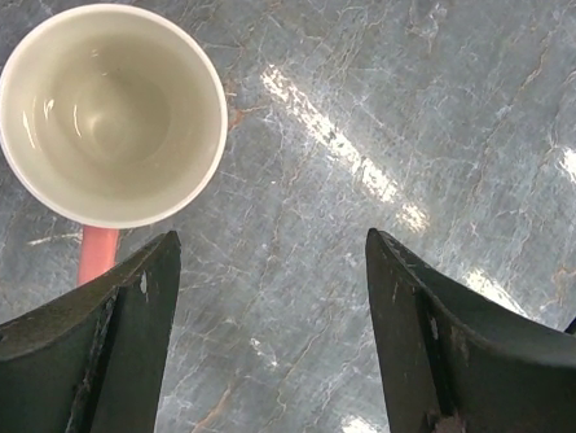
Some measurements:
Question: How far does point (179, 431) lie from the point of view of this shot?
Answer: Around 32.3cm

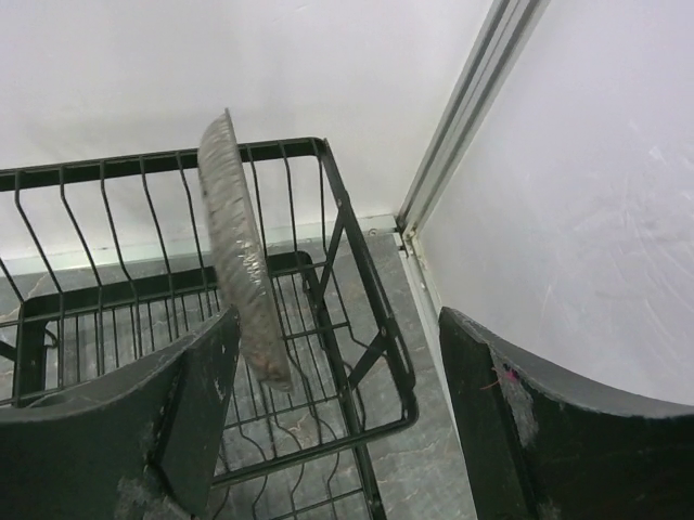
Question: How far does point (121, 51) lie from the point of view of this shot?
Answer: Around 31.8cm

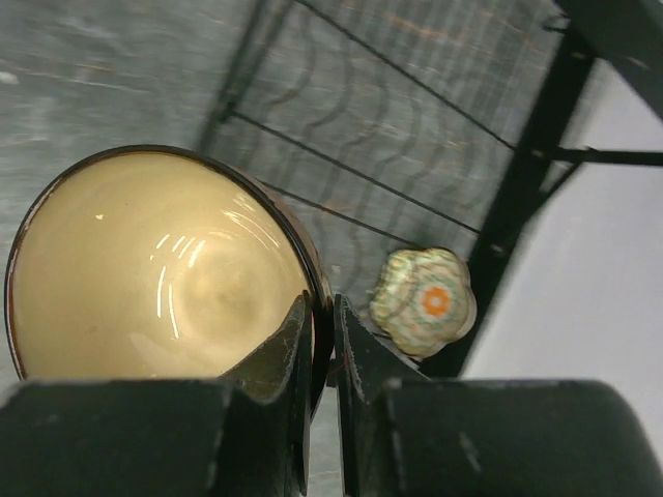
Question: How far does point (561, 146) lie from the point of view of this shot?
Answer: Around 35.7cm

